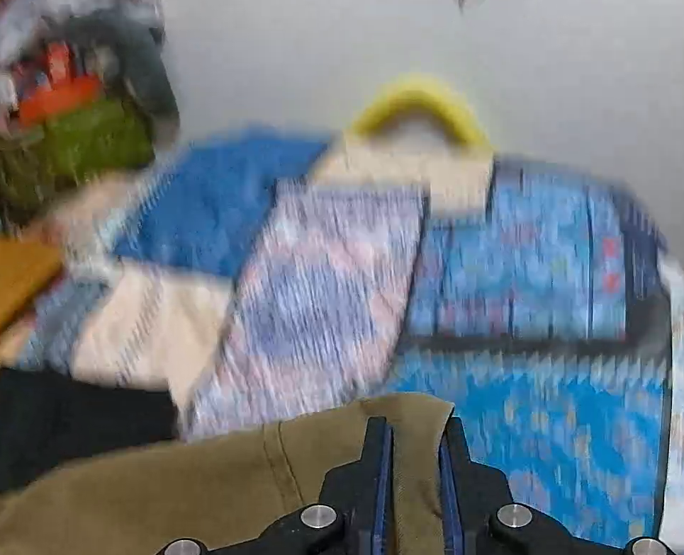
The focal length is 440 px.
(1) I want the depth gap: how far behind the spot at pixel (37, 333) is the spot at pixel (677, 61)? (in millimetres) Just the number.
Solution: 357
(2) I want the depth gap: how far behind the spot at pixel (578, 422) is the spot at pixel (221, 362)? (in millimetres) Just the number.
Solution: 148
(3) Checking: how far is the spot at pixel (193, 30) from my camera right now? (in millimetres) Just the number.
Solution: 1294
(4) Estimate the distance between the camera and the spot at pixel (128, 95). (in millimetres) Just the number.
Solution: 1327
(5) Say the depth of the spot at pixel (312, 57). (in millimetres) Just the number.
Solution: 1217
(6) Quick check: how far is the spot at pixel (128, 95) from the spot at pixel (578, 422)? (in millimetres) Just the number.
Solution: 1603
